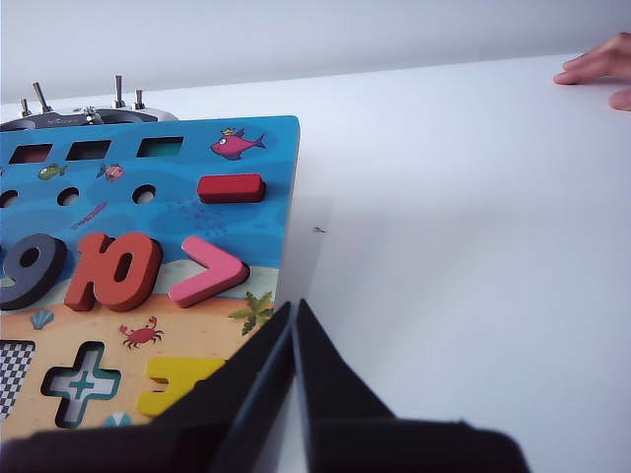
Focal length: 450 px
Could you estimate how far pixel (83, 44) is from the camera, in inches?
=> roughly 21.2 inches
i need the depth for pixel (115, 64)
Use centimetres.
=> roughly 55.2 centimetres
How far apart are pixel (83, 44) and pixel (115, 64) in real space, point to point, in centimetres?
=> roughly 4.1 centimetres
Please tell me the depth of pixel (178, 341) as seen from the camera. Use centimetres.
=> roughly 19.8 centimetres
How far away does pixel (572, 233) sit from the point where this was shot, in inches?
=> roughly 10.3 inches
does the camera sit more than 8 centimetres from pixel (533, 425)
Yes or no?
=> yes
